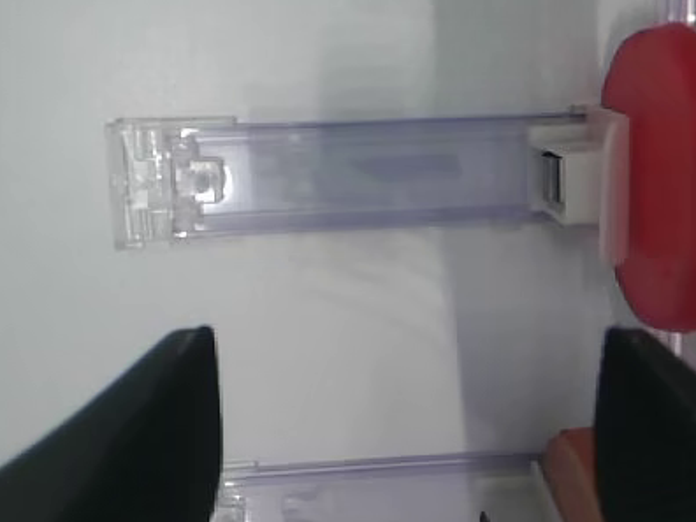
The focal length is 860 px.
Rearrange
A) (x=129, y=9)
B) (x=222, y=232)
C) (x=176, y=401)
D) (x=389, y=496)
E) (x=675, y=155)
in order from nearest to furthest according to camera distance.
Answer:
(x=176, y=401) → (x=675, y=155) → (x=129, y=9) → (x=222, y=232) → (x=389, y=496)

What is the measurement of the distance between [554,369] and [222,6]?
0.16m

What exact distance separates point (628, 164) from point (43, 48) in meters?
0.17

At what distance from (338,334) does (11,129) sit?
117 mm

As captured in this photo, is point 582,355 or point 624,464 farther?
point 582,355

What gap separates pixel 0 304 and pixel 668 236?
7.78 inches

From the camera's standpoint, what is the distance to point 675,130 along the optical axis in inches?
7.58

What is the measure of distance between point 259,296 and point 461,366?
7.0 cm

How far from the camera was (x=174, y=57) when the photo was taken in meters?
0.26

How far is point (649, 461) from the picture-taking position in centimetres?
9.9

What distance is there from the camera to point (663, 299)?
213mm

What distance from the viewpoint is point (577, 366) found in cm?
28.7

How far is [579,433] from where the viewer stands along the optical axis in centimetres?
25.6

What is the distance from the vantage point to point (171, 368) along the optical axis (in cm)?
10.5

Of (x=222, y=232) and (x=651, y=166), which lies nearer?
(x=651, y=166)

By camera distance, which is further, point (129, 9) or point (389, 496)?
point (389, 496)

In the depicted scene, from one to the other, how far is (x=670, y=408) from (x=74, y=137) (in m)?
0.21

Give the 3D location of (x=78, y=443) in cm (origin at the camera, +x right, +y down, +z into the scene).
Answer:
(-2.7, 1.8, 9.0)

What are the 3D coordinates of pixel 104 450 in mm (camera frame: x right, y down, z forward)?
(-23, 18, 88)

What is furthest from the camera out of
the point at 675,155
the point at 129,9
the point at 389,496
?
the point at 389,496

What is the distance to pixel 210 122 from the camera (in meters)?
0.26

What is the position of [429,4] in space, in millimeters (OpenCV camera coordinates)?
(24, -77, 252)

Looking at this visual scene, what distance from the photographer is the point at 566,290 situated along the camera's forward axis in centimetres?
27.9
